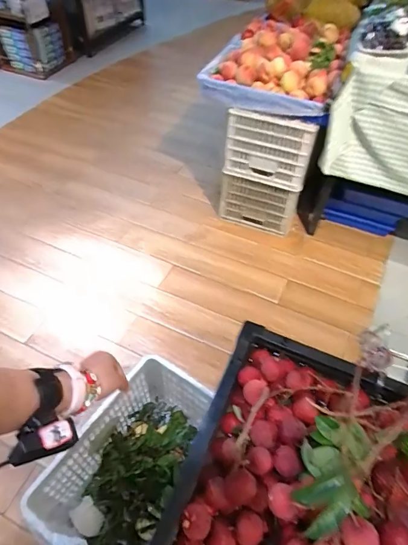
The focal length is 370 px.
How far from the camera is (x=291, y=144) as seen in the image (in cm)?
133.8

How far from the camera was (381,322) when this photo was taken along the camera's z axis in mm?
1354

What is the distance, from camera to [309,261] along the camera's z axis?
1.577 metres

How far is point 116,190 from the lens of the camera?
6.192 ft

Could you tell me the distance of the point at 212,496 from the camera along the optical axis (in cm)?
41.8

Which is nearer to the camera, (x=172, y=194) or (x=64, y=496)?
(x=64, y=496)

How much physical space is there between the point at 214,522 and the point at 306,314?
1.091 meters

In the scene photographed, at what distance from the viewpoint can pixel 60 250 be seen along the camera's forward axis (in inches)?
63.54

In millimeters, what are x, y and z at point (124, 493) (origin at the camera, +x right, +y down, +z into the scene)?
(-200, 557, 942)

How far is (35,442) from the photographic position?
0.395 meters

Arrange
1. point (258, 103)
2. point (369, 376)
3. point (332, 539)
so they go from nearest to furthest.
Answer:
point (332, 539) → point (369, 376) → point (258, 103)

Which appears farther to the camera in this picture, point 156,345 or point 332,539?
point 156,345

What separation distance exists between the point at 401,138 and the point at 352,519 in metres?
1.200

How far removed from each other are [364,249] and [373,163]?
1.264ft

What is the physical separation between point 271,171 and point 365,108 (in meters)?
0.388

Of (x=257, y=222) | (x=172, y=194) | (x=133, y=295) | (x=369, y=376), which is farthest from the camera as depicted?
(x=172, y=194)

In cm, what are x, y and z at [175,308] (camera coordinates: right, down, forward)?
(-11.0, 13.8, 143.7)

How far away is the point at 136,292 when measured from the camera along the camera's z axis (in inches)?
59.57

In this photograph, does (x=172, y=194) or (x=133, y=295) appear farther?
(x=172, y=194)

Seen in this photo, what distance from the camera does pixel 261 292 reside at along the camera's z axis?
1508mm

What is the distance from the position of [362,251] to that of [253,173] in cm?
55.1

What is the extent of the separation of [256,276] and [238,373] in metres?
1.057

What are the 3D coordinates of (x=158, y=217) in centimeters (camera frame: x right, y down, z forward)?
(-20.6, -24.7, 168.8)
